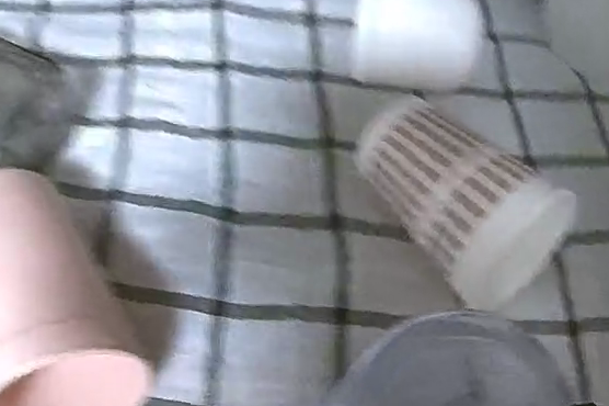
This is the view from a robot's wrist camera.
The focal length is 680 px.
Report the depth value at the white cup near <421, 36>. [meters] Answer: It's about 0.355 meters away.
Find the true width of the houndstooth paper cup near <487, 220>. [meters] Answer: 0.057 meters wide.
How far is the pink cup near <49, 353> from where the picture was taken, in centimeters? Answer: Somewhere near 21.9 centimeters.
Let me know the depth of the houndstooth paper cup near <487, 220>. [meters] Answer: Roughly 0.274 meters.
